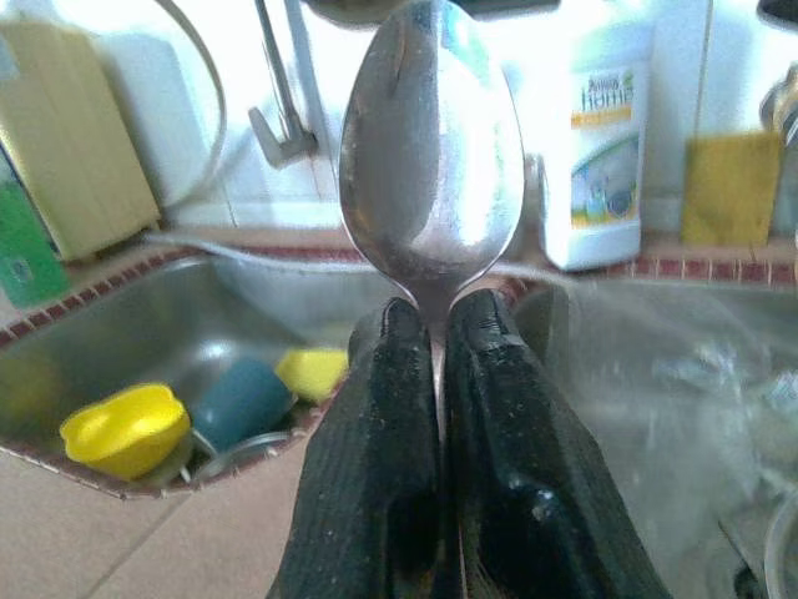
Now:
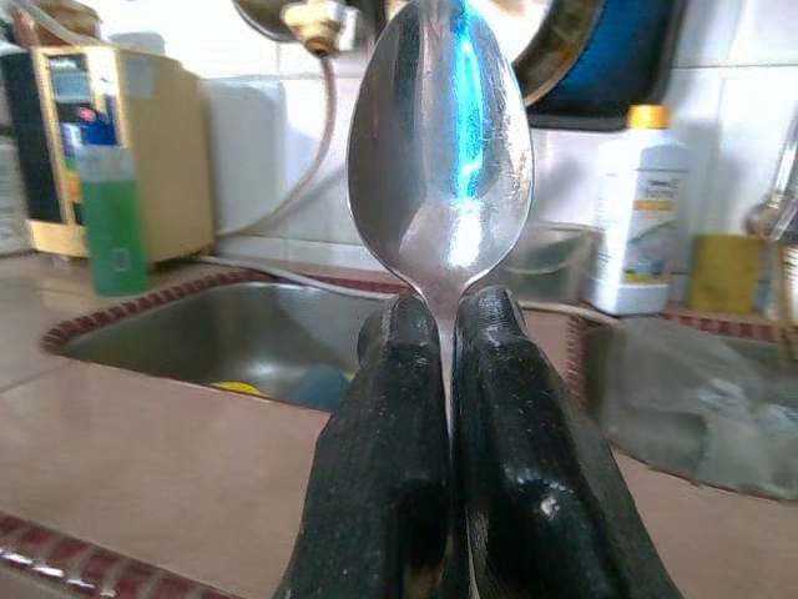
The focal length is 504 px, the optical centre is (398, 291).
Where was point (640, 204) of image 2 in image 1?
[581, 119]
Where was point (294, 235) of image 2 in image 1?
[234, 197]
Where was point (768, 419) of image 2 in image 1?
[778, 397]
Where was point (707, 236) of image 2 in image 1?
[701, 140]
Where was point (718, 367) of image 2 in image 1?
[706, 331]
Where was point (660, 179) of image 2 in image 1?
[605, 78]
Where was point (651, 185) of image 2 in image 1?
[593, 90]
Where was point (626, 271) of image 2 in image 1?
[575, 212]
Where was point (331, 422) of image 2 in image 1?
on the gripper
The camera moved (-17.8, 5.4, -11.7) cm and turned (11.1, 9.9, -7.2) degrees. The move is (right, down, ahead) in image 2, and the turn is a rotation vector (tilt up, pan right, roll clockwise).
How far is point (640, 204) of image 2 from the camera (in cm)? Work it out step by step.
In image 1: (581, 119)
Lens distortion: small
Corrected for the turn = (581, 119) rotated by (-11.1, -9.9, 7.2) degrees = (494, 244)
Shift in x = 494 - 640 = -146 px
Pixels from centre = 494 - 398 = 96 px
Depth = (focal length * move right - pixels from centre * move ahead) / shift = (504 * (-17.8) - 96 * (-11.7)) / (-146) = (-8971.2 - (-1123.2)) / (-146) = -7848 / (-146) = 53.8 cm
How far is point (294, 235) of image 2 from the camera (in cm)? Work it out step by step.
In image 1: (234, 197)
Lens distortion: small
Corrected for the turn = (234, 197) rotated by (-11.1, -9.9, 7.2) degrees = (144, 266)
Shift in x = 144 - 294 = -150 px
Pixels from centre = 144 - 398 = -254 px
Depth = (focal length * move right - pixels from centre * move ahead) / shift = (504 * (-17.8) - (-254) * (-11.7)) / (-150) = (-8971.2 - 2971.8) / (-150) = -11943 / (-150) = 79.6 cm
